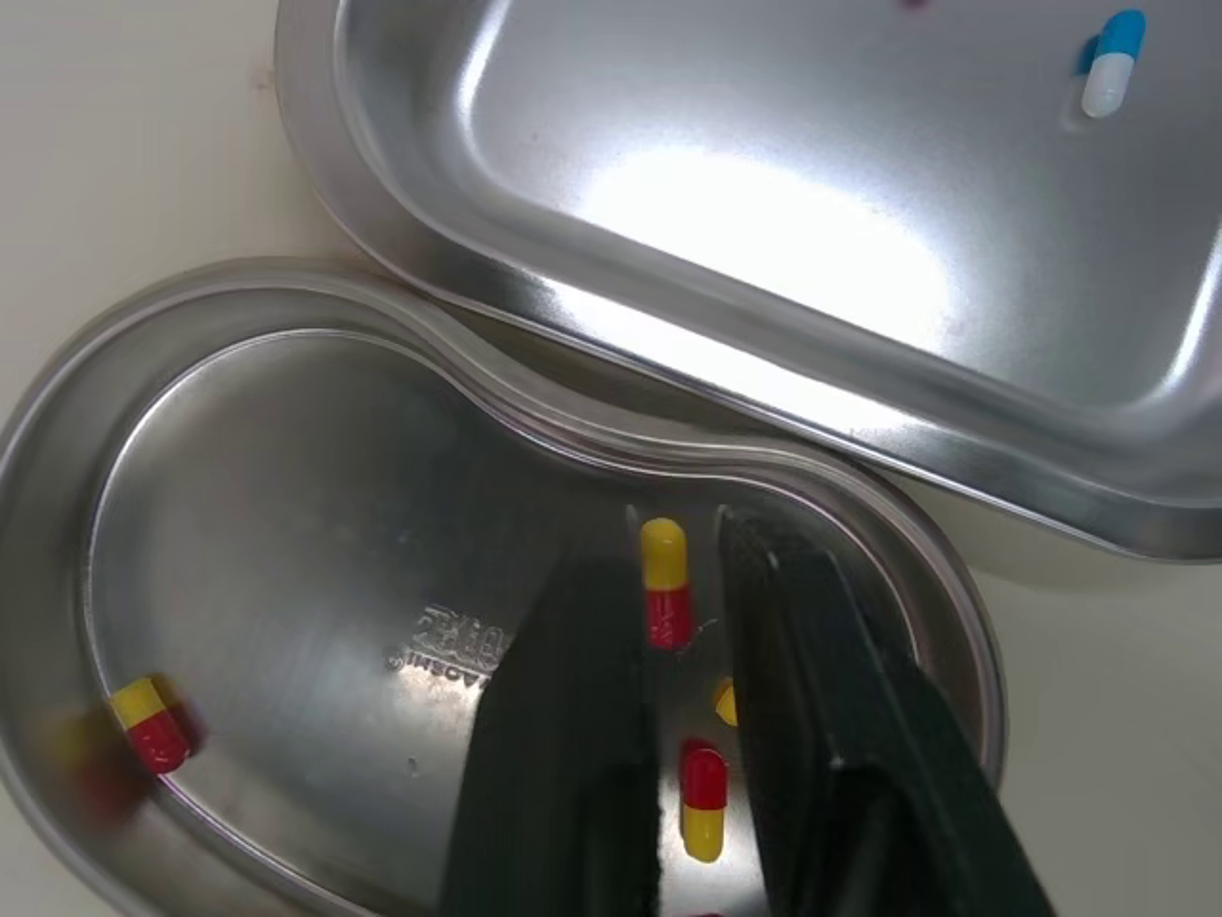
The photo shows the red-and-yellow capsule at (138, 705), relative to the blue-white capsule at (1121, 37), on the left.
Considering only the image's vertical axis, the way the red-and-yellow capsule at (138, 705) lies from the shiny metal tray at (846, 218) is down.
Horizontal centring requires the shiny metal tray at (846, 218) to move toward the left.
Looking at the image, the shiny metal tray at (846, 218) is positioned relative to the blue-white capsule at (1121, 37) in this vertical direction: down.
